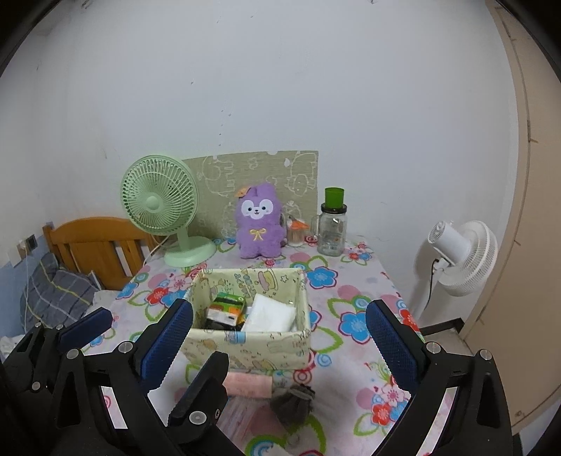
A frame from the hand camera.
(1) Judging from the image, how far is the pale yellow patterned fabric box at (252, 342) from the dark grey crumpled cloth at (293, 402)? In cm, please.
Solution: Around 9.8 cm, point to point.
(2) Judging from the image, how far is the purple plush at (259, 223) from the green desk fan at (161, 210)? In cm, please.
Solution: Around 26.4 cm, point to point.
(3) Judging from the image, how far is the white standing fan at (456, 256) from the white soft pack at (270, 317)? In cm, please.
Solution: Around 65.9 cm, point to point.
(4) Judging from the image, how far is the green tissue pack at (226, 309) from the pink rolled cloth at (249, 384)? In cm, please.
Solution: Around 13.1 cm, point to point.
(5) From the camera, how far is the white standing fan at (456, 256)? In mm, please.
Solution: It's about 548 mm away.
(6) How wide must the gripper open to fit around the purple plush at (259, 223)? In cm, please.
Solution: It's about 12.9 cm across.
